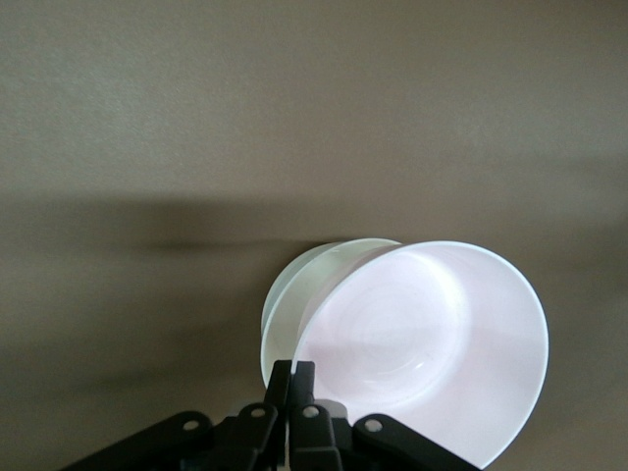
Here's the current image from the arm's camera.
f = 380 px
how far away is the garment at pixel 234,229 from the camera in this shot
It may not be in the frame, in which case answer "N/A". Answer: N/A
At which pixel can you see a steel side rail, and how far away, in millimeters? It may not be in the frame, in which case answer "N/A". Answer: N/A
Is the camera more than 90 mm away from point 509,419? Answer: Yes
Checking: how far is point 396,257 from my camera right now? Answer: The scene depth at point 396,257 is 200 mm.
